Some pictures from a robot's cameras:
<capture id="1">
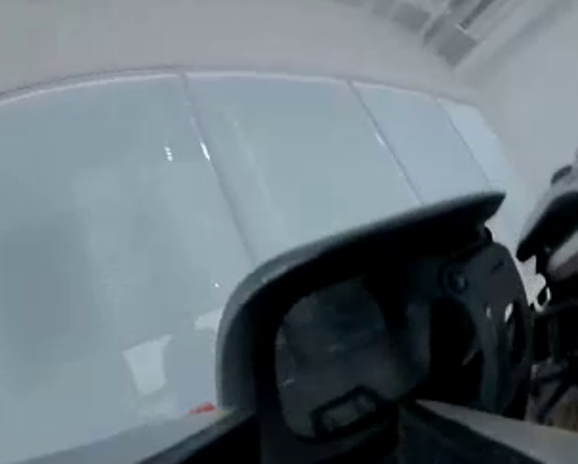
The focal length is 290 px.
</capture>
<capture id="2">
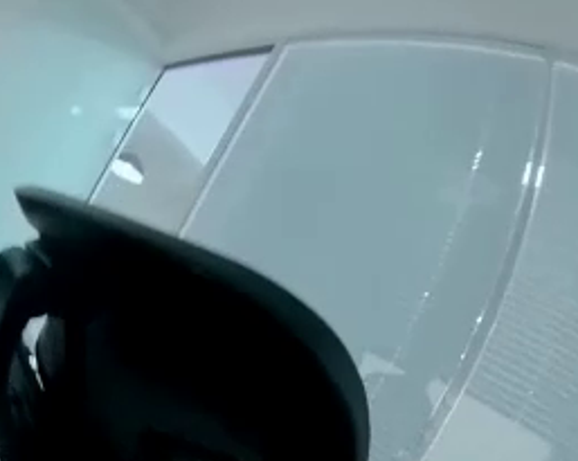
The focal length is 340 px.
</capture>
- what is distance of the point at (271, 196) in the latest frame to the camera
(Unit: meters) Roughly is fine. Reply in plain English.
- Depth: 1.4 m.
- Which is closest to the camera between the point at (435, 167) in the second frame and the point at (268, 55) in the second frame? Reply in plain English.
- the point at (435, 167) in the second frame
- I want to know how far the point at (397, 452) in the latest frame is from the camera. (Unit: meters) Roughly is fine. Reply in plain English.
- The depth is 0.8 m.
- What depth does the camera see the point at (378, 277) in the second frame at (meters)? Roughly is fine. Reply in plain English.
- Somewhere near 1.1 m.
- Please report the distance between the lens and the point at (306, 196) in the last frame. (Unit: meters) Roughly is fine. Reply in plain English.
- Looks like 1.4 m.
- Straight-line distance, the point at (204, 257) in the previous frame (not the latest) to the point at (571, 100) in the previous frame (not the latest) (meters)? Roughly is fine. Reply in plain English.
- Somewhere around 3.7 m.
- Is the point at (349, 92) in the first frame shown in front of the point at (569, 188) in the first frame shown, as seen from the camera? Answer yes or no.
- No.
